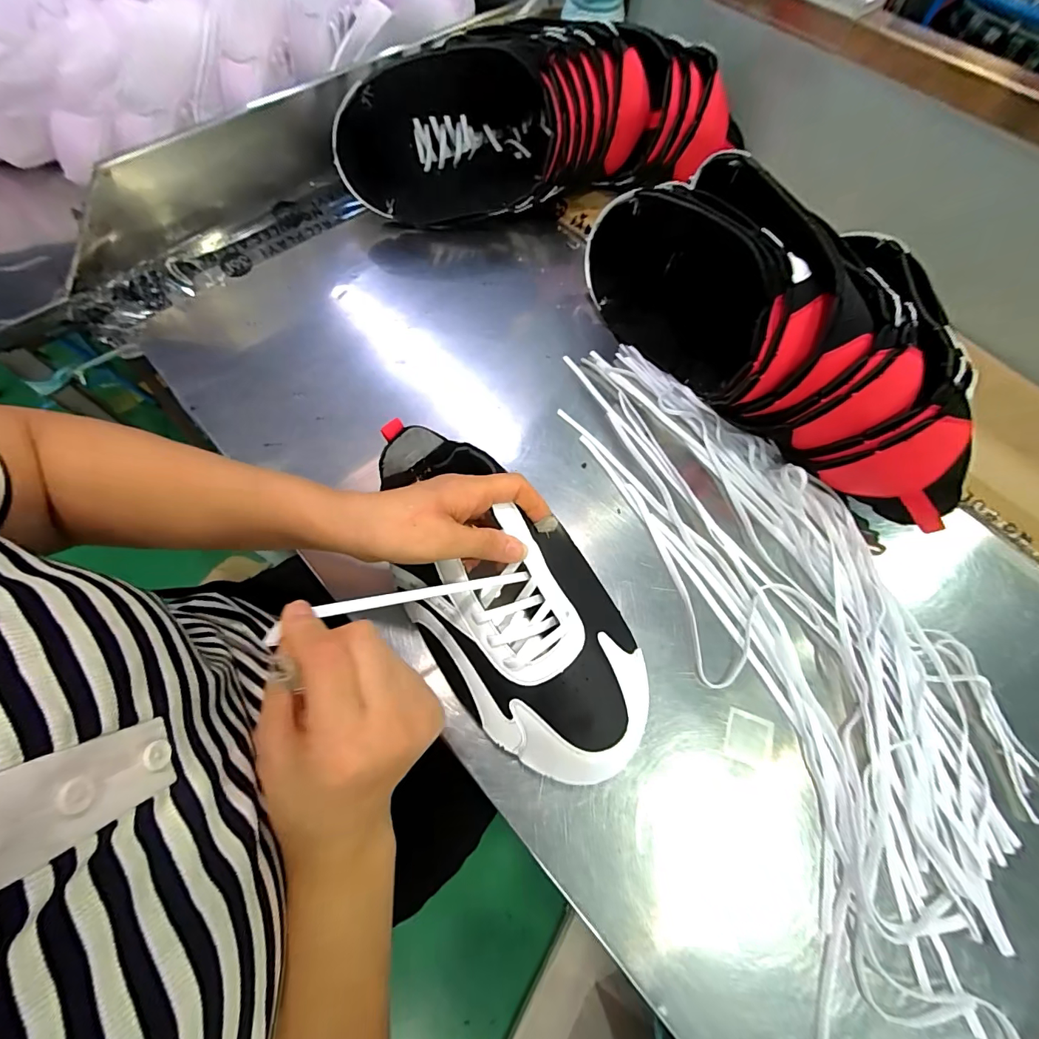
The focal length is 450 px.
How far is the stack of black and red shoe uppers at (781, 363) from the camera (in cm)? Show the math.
Edge pixels: (605, 209), (971, 456)
Physical size ~ 40.6 cm
Apparent size = sqrt((971 - 605)**2 + (456 - 209)**2) = 442 px
Distance = focal length * physical size / apparent size = 450 * 40.6 / 442 = 41.3 cm
